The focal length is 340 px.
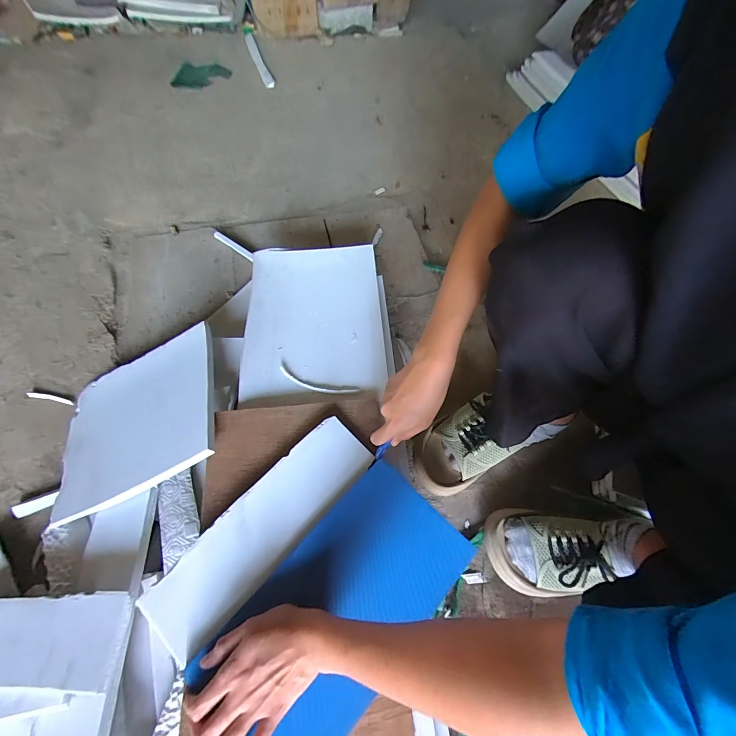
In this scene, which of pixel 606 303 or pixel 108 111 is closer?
pixel 606 303

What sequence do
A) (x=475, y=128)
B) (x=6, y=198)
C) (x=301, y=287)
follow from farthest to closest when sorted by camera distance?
(x=475, y=128) → (x=6, y=198) → (x=301, y=287)

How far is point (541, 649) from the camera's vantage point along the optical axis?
0.20 meters

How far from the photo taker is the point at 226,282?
2.241ft

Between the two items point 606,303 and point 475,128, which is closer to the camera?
point 606,303

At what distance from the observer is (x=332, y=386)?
1.649ft

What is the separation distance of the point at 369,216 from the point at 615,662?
0.81m

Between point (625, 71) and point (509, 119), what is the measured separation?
1.07 metres

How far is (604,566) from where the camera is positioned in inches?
15.91

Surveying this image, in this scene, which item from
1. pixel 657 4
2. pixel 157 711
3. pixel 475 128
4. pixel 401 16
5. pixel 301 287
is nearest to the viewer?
pixel 657 4

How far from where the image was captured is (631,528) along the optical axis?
0.41 metres

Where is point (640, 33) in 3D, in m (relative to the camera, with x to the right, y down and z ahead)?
(0.154, -0.189, 0.192)

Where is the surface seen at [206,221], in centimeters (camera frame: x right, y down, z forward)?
(-35.3, -31.9, 73.9)

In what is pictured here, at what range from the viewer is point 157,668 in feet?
1.25

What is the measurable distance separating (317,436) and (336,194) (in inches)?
24.66

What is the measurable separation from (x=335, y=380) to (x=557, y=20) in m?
1.64

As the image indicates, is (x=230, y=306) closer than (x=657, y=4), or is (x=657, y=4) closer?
(x=657, y=4)

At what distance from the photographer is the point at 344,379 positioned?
50.8cm

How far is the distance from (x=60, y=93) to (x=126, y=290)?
2.205 feet

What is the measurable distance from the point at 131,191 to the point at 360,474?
0.84m

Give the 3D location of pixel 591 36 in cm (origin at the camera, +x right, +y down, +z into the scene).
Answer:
(58.6, -87.0, 89.1)

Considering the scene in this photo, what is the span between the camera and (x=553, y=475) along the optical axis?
52.6cm

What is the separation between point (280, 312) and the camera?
563mm
